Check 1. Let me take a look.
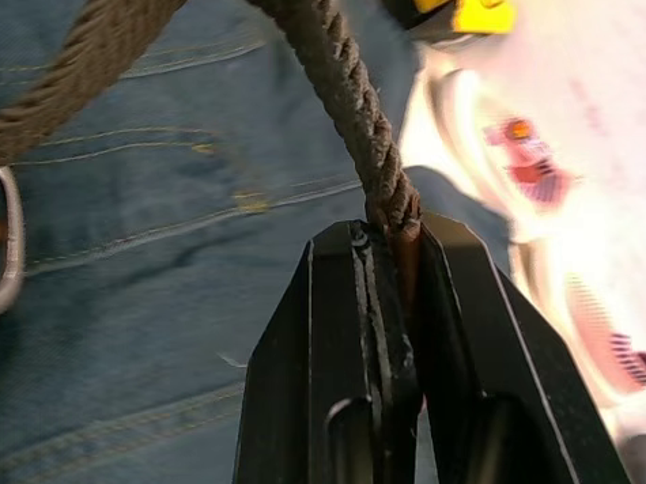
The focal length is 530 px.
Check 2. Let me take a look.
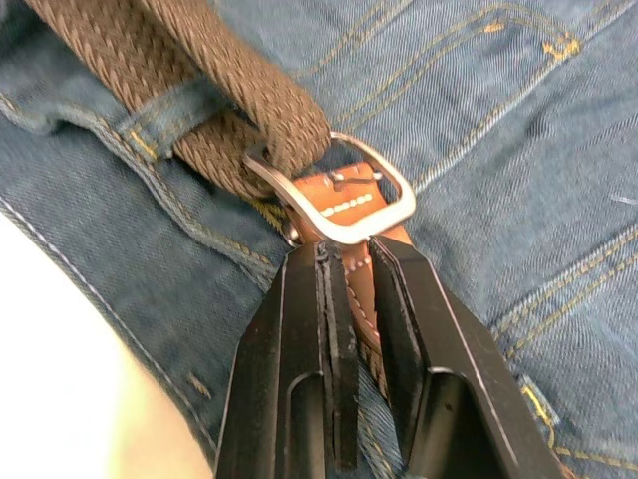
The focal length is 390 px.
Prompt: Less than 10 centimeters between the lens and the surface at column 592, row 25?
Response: nope

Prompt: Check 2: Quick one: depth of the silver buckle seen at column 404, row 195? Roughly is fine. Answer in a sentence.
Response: The distance between the lens and the silver buckle seen at column 404, row 195 is 11 centimeters.

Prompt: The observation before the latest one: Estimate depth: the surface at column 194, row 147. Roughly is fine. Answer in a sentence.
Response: Measured from the camera, the surface at column 194, row 147 is 24 centimeters away.

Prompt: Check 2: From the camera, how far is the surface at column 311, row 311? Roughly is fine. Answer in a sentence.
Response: The camera depth at the surface at column 311, row 311 is 7 centimeters.

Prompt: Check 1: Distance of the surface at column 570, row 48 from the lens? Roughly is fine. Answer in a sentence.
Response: The camera is separated from the surface at column 570, row 48 by 54 centimeters.

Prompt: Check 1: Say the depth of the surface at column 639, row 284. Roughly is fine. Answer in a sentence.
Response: The distance between the lens and the surface at column 639, row 284 is 54 centimeters.

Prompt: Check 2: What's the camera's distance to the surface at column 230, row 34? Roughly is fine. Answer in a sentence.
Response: The camera sees the surface at column 230, row 34 at a depth of 11 centimeters.

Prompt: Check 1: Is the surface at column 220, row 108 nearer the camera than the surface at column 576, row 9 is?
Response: yep

